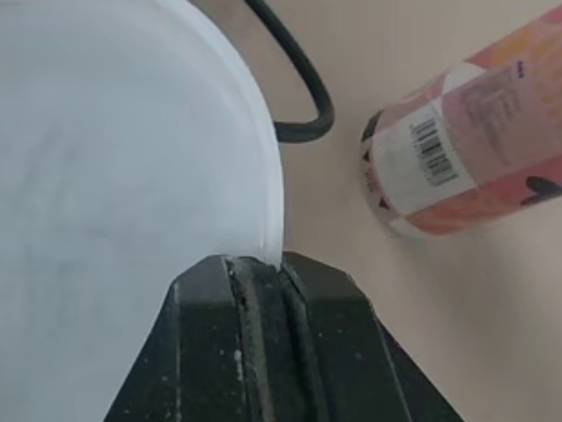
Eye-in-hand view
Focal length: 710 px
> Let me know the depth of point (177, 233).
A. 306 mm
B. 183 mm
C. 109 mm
C
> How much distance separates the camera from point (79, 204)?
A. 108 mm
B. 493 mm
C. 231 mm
A
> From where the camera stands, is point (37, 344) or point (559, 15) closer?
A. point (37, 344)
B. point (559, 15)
A
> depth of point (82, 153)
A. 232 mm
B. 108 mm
B
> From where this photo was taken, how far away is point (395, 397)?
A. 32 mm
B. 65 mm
B
